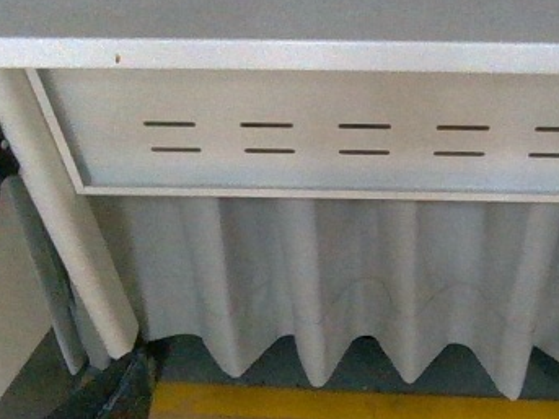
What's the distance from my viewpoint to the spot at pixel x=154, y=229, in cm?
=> 76.8
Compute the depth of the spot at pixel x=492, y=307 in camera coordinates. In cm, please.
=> 74.6
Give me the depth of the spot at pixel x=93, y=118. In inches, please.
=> 23.5
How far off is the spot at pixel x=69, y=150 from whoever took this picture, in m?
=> 0.614
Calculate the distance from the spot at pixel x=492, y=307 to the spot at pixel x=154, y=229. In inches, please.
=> 16.0
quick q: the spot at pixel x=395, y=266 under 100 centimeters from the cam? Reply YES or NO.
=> YES
